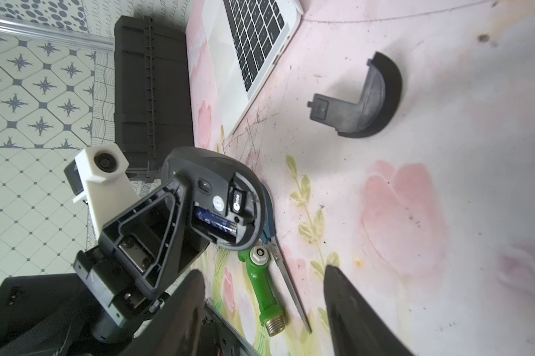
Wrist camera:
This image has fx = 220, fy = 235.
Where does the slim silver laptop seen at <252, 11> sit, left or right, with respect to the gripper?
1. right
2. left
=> 2
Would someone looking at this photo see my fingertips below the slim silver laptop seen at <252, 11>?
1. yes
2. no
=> 1
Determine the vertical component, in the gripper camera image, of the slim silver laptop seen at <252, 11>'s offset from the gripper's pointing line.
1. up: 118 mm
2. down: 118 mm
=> 1
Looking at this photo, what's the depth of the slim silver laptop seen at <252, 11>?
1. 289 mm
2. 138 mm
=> 1
